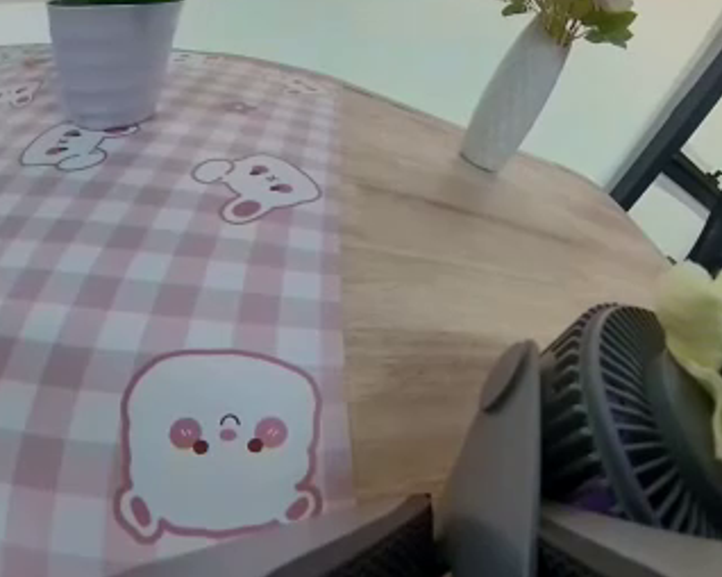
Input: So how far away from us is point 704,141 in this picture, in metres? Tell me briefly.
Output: From the lens, point 704,141 is about 0.850 m away.
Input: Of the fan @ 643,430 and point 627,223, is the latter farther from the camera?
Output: Yep
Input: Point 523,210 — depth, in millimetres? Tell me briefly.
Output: From the viewpoint of this photo, point 523,210 is 369 mm away.
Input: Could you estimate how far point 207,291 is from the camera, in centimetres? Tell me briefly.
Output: From where the picture was taken, point 207,291 is about 17.6 cm away.
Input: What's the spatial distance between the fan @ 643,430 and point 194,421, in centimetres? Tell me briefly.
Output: Measured in 3D, the distance from the fan @ 643,430 to point 194,421 is 16.8 cm.
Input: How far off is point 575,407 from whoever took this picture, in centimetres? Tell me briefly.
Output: The z-distance from the camera to point 575,407 is 9.2 cm.
